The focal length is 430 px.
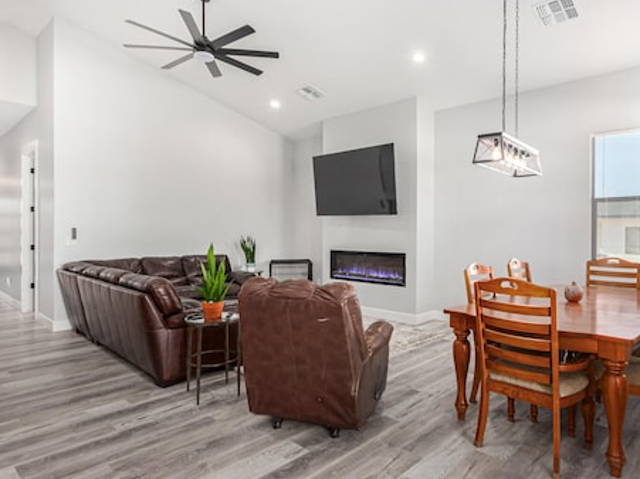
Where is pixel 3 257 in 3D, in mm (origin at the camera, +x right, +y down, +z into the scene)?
(-5637, 314, 8062)

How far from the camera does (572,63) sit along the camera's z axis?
4340 mm

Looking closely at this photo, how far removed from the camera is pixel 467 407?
118 inches

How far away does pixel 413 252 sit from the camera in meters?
5.78

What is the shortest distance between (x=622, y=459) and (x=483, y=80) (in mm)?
4236

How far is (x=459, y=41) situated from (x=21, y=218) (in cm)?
676

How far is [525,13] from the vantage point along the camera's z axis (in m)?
3.74

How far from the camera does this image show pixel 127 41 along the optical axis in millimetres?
6060

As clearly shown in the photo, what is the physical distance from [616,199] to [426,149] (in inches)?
95.3

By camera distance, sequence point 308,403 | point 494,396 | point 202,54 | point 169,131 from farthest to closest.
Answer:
1. point 169,131
2. point 202,54
3. point 494,396
4. point 308,403

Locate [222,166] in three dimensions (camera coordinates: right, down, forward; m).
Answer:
(-1.65, -1.25, 7.42)

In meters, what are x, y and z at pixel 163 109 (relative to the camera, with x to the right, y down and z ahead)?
(-2.35, -1.98, 6.67)

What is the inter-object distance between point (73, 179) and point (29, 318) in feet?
7.40

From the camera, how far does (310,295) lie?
2467mm

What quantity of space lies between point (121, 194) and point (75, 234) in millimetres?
807

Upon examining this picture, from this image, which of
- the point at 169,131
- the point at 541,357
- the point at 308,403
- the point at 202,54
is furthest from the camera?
the point at 169,131

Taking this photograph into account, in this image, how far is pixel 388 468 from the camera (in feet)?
7.57

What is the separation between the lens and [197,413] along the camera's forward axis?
3099 mm

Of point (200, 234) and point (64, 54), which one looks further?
point (200, 234)

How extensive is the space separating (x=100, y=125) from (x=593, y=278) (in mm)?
6406

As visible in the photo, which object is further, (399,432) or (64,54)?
(64,54)

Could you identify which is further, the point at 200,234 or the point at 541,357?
the point at 200,234

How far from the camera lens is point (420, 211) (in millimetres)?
5807
